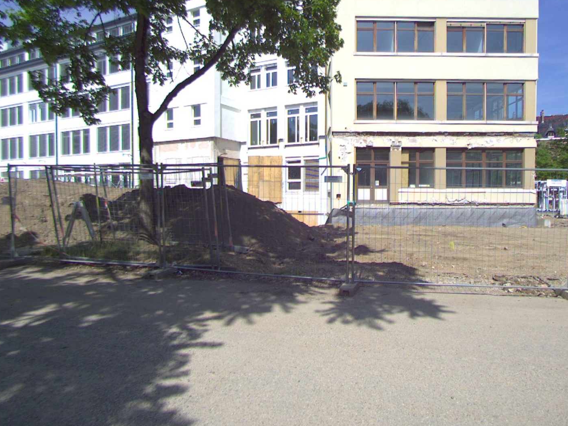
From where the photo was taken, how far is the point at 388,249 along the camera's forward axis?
38.9 feet

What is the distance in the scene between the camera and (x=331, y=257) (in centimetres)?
950

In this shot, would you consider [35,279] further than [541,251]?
No

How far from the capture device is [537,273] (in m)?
8.10

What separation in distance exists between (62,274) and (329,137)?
867 inches

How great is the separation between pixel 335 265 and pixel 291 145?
25.5 m

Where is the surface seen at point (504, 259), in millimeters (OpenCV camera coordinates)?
(5503, 1108, 9668)

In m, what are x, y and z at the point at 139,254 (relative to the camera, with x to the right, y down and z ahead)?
(-2.98, 0.83, 8.61)

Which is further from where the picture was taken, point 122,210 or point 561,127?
point 561,127

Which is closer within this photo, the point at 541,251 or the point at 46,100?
the point at 541,251

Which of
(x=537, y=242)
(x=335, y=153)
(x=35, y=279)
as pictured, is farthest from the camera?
(x=335, y=153)

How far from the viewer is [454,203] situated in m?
25.0

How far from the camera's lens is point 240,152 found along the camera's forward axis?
35.7 m

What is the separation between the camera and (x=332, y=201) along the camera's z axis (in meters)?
25.3

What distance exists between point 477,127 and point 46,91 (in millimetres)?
23035

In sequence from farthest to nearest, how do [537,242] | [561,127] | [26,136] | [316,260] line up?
[26,136]
[561,127]
[537,242]
[316,260]

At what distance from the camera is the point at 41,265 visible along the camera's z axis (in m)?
8.61

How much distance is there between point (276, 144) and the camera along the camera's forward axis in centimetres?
3375

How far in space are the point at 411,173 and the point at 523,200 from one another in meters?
8.43

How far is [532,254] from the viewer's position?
1037cm

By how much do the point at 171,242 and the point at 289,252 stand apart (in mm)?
3119

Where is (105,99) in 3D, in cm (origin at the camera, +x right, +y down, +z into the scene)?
(-554, -340, 1286)

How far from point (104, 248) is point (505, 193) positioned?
23892 millimetres
